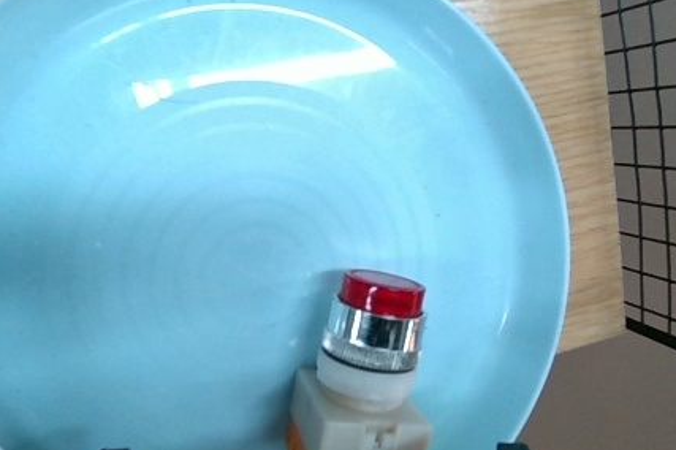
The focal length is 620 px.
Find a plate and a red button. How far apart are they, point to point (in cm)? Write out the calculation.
Plate: at (162, 236), depth ≈ 17.0 cm
Red button: at (366, 412), depth ≈ 16.7 cm
Offset in the image plane ≈ 7.4 cm
Depth offset = 17.0 − 16.7 = 0.3 cm
Straight-line distance = √(offset in the image plane² + depth offset²) = √(7.4² + 0.3²) = 7.4 cm
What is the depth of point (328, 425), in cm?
16.0
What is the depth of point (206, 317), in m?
0.177
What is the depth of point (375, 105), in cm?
18.0
